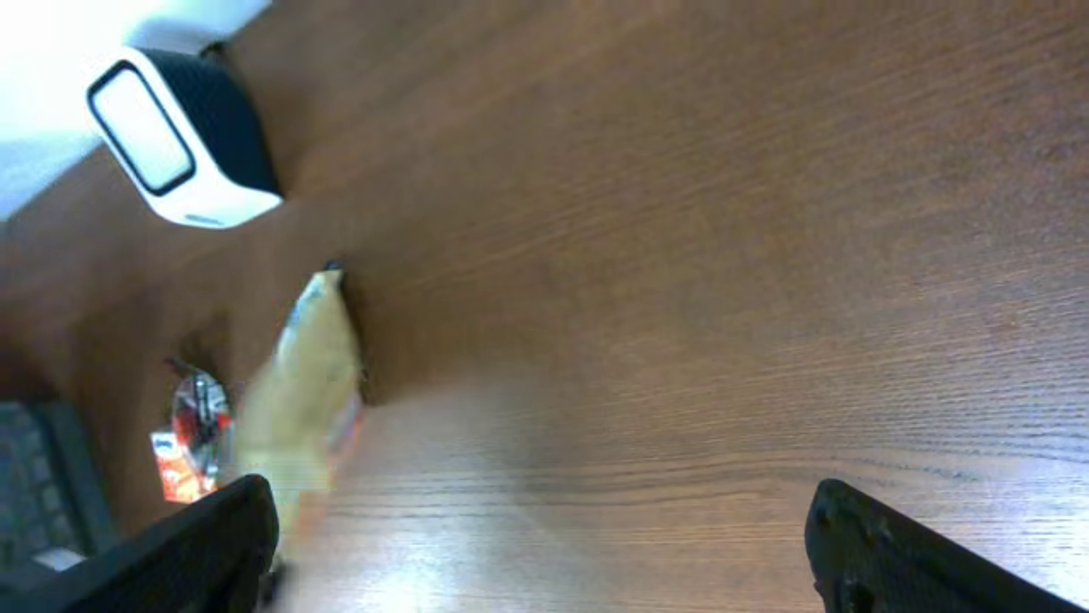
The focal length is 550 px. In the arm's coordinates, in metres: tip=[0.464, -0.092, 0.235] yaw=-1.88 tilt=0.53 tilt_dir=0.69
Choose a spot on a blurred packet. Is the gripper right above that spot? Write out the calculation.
Blurred packet: at (300, 401)
Where the gripper would land: (731, 307)
Error right in the image ≈ -0.312 m
Error up in the image ≈ -0.092 m
Image right, in the arm's axes = (cos(yaw), sin(yaw)) = (cos(-1.88), sin(-1.88)) = (-0.304, -0.953)
Image up, in the arm's axes = (-sin(yaw), cos(yaw)) = (0.953, -0.304)
Move = error right × image right + error up × image up = -0.312 × (-0.304, -0.953) + (-0.092) × (0.953, -0.304) = (0.007, 0.325) m
Goal = tip + move = (0.464, -0.092) + (0.007, 0.325) = (0.471, 0.233) m
Length of the move = √(0.007² + 0.325²) = 0.325 m
Lined up (within 0.02 m)? 0.325 ≥ 0.02, so no
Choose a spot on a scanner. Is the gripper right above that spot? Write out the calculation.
Scanner: at (179, 145)
Where the gripper would land: (731, 307)
Error right in the image ≈ -0.373 m
Error up in the image ≈ 0.100 m
Image right, in the arm's axes = (cos(yaw), sin(yaw)) = (cos(-1.88), sin(-1.88)) = (-0.304, -0.953)
Image up, in the arm's axes = (-sin(yaw), cos(yaw)) = (0.953, -0.304)
Move = error right × image right + error up × image up = -0.373 × (-0.304, -0.953) + 0.100 × (0.953, -0.304) = (0.209, 0.325) m
Goal = tip + move = (0.464, -0.092) + (0.209, 0.325) = (0.673, 0.233) m
Length of the move = √(0.209² + 0.325²) = 0.386 m
Lined up (within 0.02 m)? 0.386 ≥ 0.02, so no
